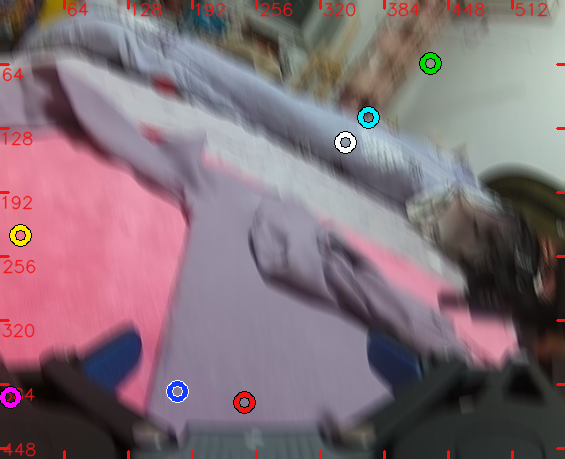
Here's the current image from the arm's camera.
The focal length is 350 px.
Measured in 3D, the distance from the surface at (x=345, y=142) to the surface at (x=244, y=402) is one hundred centimetres.
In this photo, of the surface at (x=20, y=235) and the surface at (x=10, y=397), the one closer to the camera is the surface at (x=10, y=397).
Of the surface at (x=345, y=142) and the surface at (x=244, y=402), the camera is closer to the surface at (x=244, y=402).
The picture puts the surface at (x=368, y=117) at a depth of two hundred twenty-four centimetres.
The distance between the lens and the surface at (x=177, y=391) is twelve centimetres.
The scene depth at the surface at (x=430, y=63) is two hundred forty-two centimetres.
